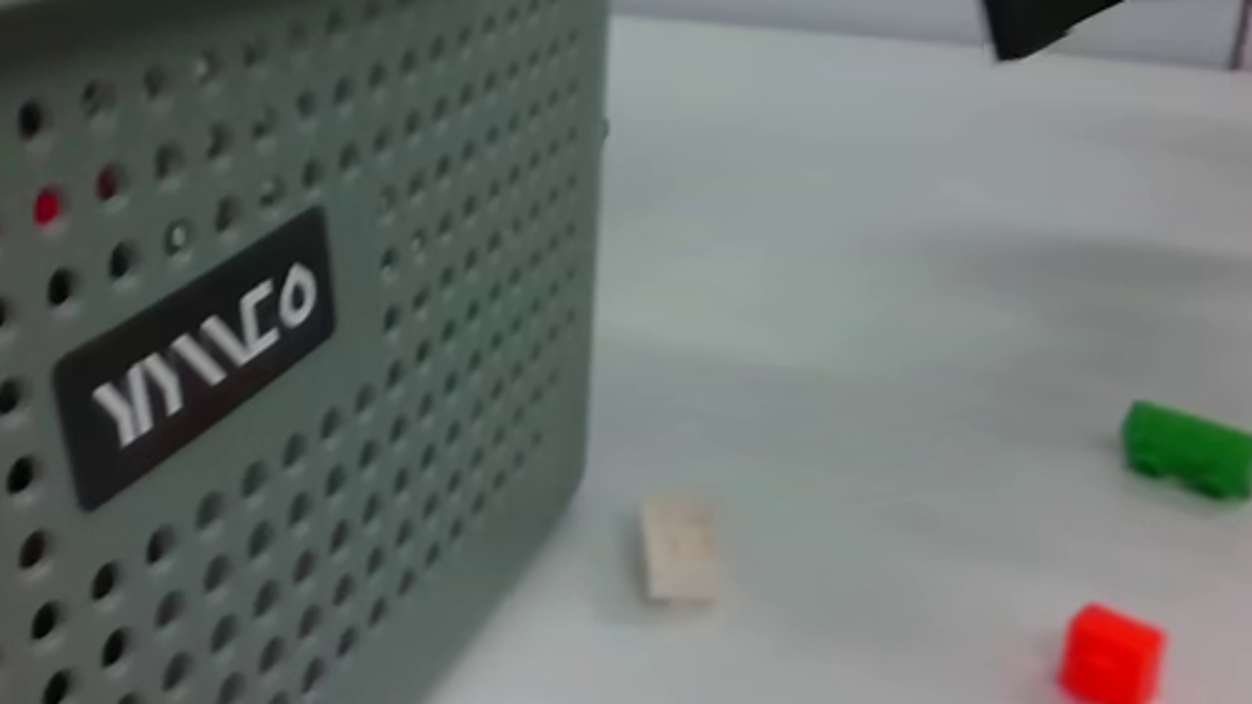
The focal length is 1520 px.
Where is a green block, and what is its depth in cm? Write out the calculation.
Pixel: (1185, 449)
Endpoints: (1183, 482), (1202, 420)
Size in the image = sqrt((1202 - 1183)^2 + (482 - 420)^2) = 65 px
Physical size ≈ 1.7 cm
Depth = focal length * physical size / size in the image = 1520 * 1.7 / 65 = 39.8 cm
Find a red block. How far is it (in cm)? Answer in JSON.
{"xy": [1113, 650], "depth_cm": 30.0}
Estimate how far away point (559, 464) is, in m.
0.35
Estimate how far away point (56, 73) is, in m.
0.17
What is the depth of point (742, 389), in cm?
44.1
